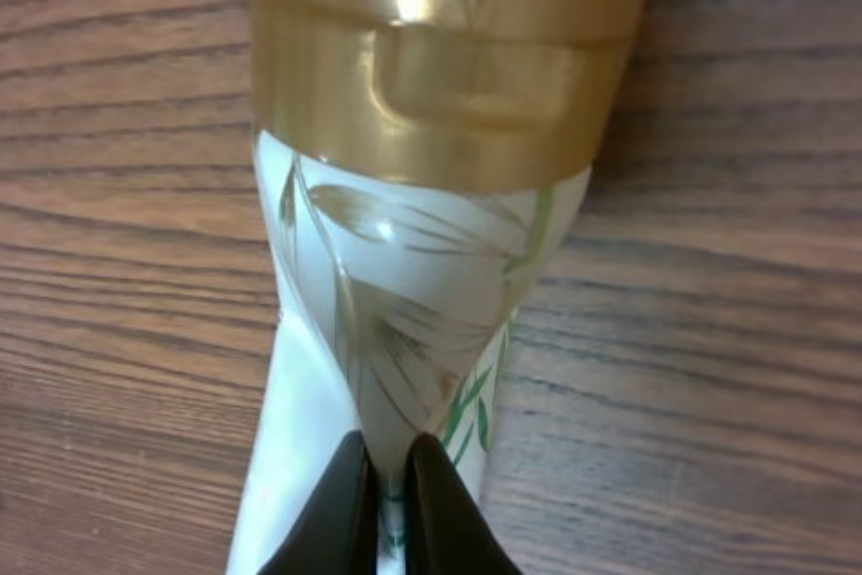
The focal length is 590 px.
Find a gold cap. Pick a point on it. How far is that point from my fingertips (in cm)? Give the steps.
Where the fingertips would meet: pixel (389, 466), depth ≈ 9.5 cm
Gold cap: pixel (446, 31), depth ≈ 9.5 cm
Forward = object depth - fingertip depth = 9.5 - 9.5 = 0.0 cm
Right of the fingertips ≈ 0.9 cm
Down from the fingertips ≈ -7.0 cm
Straight-line distance = √(forward² + right² + down²) = √(0.0² + 0.9² + (-7.0)²) = 7.1 cm
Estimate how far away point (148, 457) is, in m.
0.176
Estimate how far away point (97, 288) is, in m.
0.152
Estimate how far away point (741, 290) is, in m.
0.111
